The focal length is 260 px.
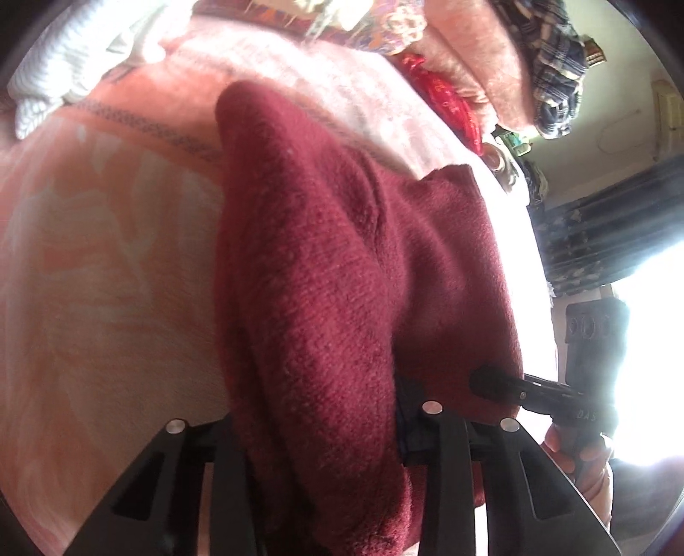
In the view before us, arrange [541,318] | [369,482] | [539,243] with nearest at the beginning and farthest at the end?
[369,482]
[541,318]
[539,243]

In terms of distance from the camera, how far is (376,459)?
6.6 cm

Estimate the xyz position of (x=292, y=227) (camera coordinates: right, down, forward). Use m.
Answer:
(-0.015, -0.019, 0.076)

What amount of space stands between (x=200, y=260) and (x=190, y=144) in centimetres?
8.2

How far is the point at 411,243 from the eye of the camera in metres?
0.147

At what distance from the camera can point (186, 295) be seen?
115 millimetres

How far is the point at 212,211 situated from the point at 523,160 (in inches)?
86.46

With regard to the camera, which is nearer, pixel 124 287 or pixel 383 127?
pixel 124 287

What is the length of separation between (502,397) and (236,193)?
17.6 centimetres

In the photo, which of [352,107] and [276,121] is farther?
[352,107]

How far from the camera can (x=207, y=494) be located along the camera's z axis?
3.39 inches

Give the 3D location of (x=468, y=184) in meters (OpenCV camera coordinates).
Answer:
(0.109, -0.092, 0.193)

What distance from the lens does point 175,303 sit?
0.111 metres

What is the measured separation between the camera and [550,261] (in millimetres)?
1767

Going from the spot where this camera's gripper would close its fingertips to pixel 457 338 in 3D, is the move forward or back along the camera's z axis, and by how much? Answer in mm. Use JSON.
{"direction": "forward", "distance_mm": 21}

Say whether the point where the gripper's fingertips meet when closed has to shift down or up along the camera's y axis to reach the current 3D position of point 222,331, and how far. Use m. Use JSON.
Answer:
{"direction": "up", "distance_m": 0.021}

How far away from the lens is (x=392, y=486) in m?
0.064

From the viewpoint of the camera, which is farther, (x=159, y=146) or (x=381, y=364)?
(x=159, y=146)

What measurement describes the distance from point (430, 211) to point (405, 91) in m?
0.385

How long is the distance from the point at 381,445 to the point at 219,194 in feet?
0.494

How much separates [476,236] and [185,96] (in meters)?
0.244

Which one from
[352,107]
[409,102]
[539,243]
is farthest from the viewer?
[539,243]

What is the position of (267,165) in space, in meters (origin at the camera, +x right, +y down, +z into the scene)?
(-0.025, -0.042, 0.078)

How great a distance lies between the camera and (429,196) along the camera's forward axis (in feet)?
0.576

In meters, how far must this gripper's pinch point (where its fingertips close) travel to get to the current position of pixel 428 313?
0.058

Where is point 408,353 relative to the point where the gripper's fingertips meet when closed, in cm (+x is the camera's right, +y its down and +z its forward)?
(4.0, 0.2, 1.6)

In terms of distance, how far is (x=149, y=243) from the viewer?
0.355ft
